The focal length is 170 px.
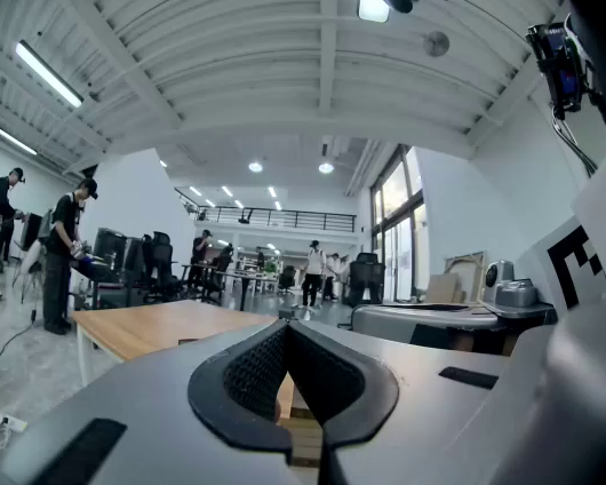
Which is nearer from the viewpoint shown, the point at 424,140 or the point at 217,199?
the point at 424,140

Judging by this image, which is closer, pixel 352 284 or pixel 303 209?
pixel 352 284

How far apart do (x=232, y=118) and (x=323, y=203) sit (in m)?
5.138

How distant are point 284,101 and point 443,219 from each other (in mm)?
2859

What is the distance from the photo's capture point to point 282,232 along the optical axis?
6.425 metres

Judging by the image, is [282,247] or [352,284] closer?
[352,284]

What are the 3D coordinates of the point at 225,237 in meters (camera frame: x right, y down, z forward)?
(-3.001, -0.190, 6.314)

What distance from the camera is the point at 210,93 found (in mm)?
1409

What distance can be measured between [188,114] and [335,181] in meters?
5.629

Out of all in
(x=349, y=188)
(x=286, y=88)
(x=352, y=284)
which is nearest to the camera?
(x=286, y=88)

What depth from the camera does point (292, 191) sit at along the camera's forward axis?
6.552m

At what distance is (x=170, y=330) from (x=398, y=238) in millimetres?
4970

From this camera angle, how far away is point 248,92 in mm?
1454

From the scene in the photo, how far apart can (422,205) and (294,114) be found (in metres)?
3.337

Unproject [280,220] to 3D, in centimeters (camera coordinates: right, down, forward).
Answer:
(-84.1, -85.2, 648.4)

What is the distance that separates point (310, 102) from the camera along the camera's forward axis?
1.631 metres

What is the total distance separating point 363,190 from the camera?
257.11 inches

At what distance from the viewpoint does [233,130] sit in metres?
1.746

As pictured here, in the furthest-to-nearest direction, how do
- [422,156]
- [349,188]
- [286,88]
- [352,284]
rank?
[349,188] > [422,156] > [352,284] > [286,88]

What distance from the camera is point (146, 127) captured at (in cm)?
169.7

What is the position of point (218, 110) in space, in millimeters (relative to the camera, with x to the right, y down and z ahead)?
(-1017, -1662, 1670)

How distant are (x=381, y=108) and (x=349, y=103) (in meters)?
0.381

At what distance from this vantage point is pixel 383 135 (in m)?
1.713
